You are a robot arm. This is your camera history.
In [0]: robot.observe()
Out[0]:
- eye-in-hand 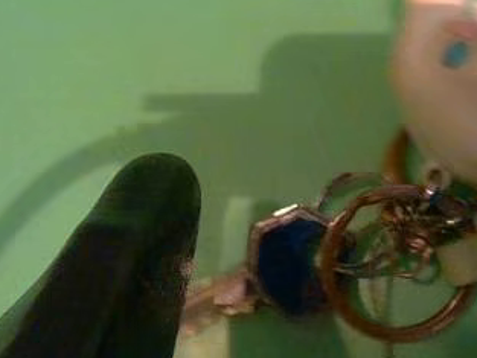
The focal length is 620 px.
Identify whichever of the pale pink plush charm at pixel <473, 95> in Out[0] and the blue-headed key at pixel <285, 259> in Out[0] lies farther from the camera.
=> The blue-headed key.
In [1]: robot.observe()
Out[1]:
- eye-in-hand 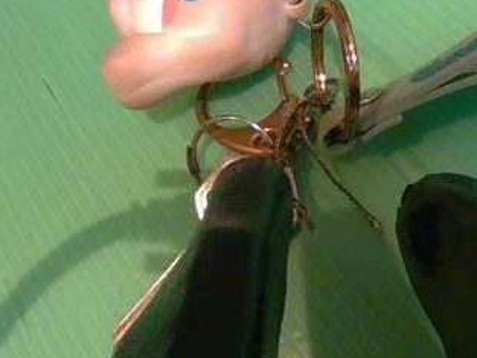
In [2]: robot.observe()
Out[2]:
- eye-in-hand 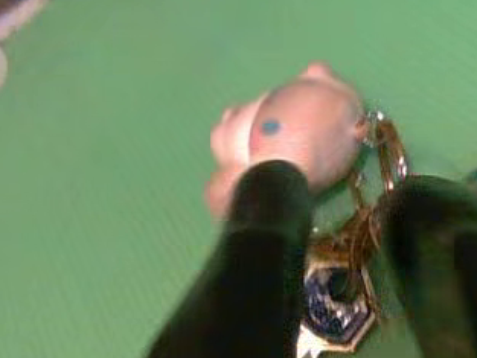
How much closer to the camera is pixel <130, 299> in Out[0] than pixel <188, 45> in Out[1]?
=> 0.044 m.
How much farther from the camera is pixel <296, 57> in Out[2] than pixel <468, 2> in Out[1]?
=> 0.061 m.
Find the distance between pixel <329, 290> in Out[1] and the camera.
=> 0.112 m.
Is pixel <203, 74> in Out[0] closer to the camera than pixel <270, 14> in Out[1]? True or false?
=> False.
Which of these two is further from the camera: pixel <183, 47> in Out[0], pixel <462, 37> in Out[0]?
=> Pixel <183, 47> in Out[0].
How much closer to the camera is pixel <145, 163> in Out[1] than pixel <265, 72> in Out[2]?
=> 0.050 m.
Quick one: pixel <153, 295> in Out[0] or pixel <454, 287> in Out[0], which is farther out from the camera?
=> Pixel <454, 287> in Out[0].
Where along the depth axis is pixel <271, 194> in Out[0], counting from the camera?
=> 0.128 m.
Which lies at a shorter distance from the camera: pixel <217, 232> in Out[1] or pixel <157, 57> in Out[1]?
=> Pixel <217, 232> in Out[1].
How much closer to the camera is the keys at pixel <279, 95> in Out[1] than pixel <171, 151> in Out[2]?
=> 0.066 m.
